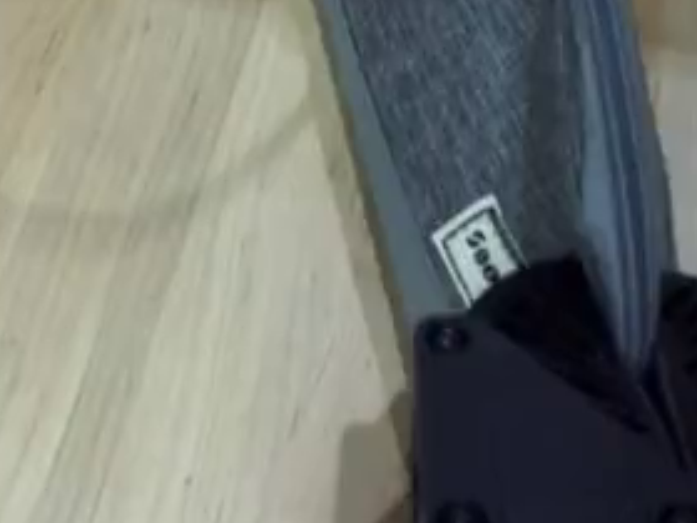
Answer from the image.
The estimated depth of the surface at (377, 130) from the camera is 0.226m.
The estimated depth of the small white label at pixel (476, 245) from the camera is 0.202m.
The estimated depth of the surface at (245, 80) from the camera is 0.295m.
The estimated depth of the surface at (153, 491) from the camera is 0.242m.
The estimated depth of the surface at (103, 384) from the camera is 0.252m.
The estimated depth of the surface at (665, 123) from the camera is 0.298m.
